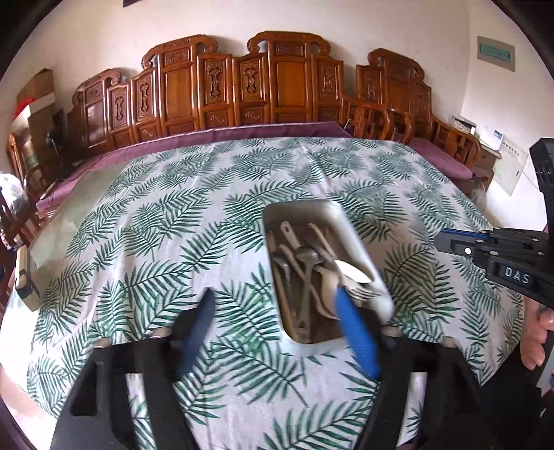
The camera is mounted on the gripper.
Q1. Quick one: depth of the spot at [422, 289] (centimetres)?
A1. 26.3 centimetres

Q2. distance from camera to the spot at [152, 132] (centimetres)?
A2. 110.4 centimetres

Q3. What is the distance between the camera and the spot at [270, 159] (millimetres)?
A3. 548 millimetres

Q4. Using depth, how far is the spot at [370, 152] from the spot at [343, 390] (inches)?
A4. 26.3 inches

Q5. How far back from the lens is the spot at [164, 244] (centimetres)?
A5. 32.6 centimetres

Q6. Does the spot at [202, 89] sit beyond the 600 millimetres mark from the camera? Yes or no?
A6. yes

